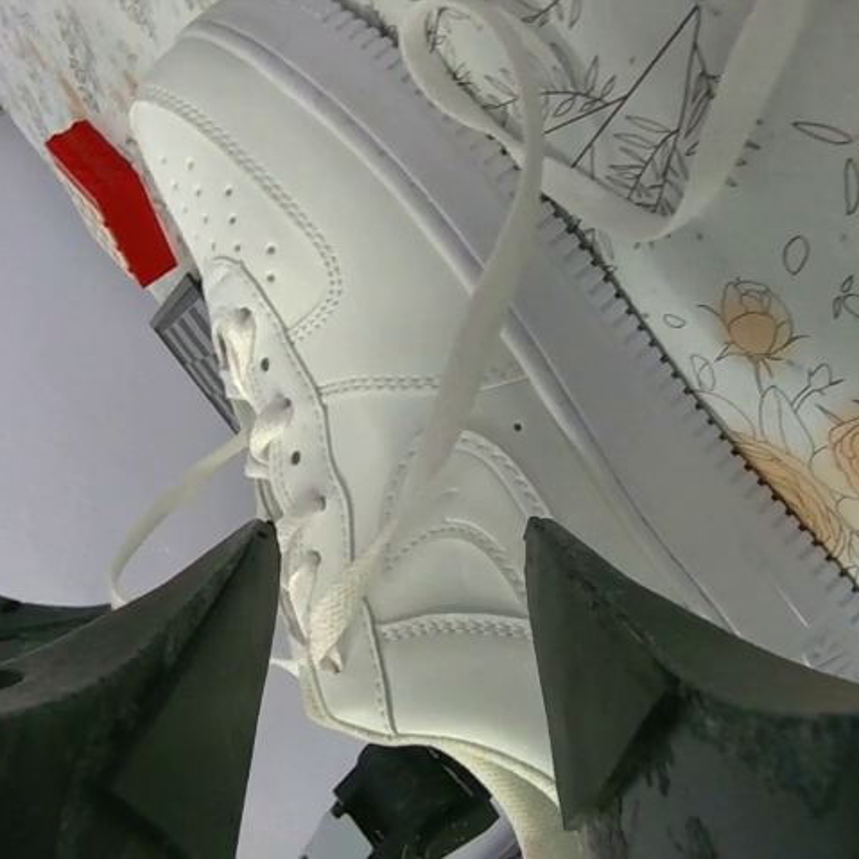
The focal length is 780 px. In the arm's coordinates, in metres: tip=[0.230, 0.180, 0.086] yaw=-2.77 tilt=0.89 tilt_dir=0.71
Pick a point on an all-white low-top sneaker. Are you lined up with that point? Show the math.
All-white low-top sneaker: pixel (458, 397)
Going straight down, the gripper lands at: (680, 298)
Offset right in the picture ≈ -0.017 m
Offset up in the picture ≈ -0.007 m
Picture right, in the arm's axes = (cos(yaw), sin(yaw)) = (cos(-2.77), sin(-2.77)) = (-0.932, -0.363)
Picture up, in the arm's axes = (-sin(yaw), cos(yaw)) = (0.363, -0.932)
Move = offset right × picture right + offset up × picture up = -0.017 × (-0.932, -0.363) + (-0.007) × (0.363, -0.932) = (0.013, 0.013) m
Goal = tip + move = (0.230, 0.180) + (0.013, 0.013) = (0.243, 0.193) m
Distance to move = √(0.013² + 0.013²) = 0.018 m
Lined up (within 0.02 m)? 0.018 < 0.02, so yes
